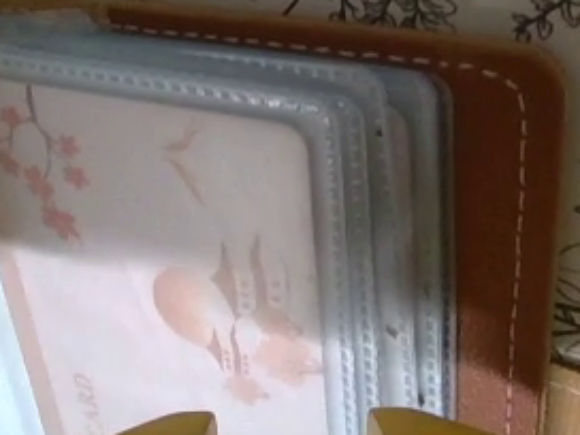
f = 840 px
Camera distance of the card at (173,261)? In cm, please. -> The depth is 10.8 centimeters.
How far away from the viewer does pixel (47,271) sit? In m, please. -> About 0.121 meters.
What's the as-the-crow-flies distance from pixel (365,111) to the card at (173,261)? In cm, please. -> That's roughly 3.5 centimeters.
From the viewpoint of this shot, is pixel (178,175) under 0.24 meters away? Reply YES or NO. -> YES
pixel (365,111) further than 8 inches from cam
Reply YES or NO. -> NO
